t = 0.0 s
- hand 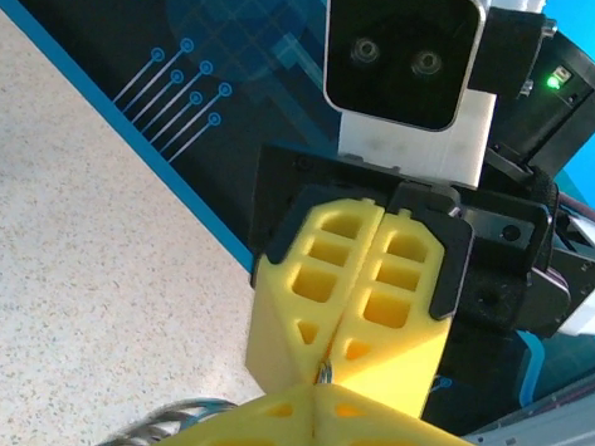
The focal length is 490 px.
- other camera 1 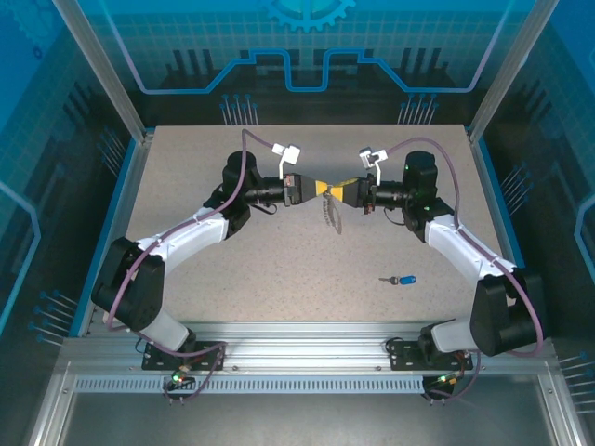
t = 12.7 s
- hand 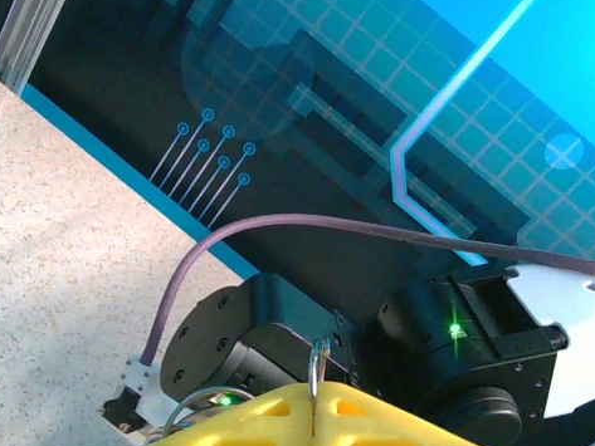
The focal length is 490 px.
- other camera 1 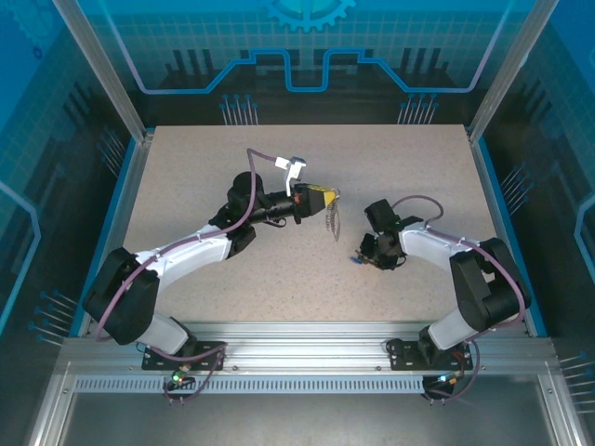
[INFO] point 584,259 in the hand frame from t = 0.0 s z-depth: 0.249 meters
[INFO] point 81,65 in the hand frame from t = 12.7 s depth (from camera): 0.702 meters
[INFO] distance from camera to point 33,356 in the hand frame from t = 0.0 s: 0.365 meters
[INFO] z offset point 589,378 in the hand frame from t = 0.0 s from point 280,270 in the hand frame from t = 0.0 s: 0.592 meters
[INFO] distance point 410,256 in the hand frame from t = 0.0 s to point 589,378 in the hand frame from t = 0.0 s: 0.743 meters
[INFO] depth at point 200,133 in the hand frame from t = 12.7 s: 0.687 meters
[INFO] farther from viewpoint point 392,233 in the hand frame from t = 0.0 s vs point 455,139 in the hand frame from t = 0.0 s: point 455,139 in the hand frame from t = 0.0 s
